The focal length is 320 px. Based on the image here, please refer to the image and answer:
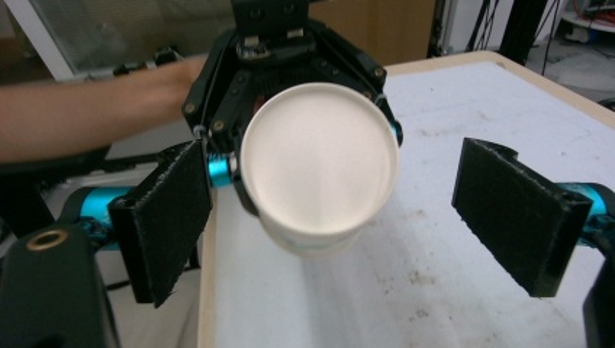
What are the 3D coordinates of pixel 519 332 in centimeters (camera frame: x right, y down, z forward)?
(15.4, 11.5, 22.6)

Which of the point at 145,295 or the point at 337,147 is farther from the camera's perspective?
the point at 337,147

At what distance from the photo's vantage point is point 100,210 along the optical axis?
0.251 ft

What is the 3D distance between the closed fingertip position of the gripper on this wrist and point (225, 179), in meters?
0.062

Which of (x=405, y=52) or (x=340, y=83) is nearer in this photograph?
(x=340, y=83)

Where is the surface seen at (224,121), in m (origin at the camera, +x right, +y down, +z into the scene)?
(-0.043, -0.028, 0.165)

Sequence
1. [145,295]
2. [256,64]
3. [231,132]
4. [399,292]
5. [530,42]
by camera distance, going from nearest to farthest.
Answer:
[145,295], [231,132], [256,64], [399,292], [530,42]

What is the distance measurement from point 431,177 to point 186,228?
12.91 inches

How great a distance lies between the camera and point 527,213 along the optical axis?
72 millimetres

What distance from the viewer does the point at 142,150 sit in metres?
1.613

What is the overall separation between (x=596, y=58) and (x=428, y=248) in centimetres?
265.8

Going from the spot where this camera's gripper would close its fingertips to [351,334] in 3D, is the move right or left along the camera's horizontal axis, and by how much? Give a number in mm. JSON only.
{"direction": "right", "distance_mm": 25}

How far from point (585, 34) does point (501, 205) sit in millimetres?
3074

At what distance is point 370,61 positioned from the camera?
0.191m

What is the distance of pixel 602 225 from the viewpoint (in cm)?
6.9

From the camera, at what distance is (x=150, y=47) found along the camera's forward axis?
199.6cm

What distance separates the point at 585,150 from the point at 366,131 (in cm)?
40.0

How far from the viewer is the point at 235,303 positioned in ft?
0.870

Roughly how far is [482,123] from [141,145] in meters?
1.647

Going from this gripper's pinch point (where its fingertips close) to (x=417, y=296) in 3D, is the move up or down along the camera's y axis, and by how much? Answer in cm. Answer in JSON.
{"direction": "down", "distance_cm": 9.3}

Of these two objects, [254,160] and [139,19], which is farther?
[139,19]

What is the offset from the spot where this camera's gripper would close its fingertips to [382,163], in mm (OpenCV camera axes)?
(18, -10, 2)

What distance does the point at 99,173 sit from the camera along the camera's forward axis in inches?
60.15

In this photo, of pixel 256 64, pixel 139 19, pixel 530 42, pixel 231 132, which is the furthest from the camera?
pixel 139 19

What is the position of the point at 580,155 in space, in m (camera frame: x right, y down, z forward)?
(0.319, -0.021, 0.364)

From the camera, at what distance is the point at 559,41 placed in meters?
2.346

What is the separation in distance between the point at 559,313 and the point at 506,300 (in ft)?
0.111
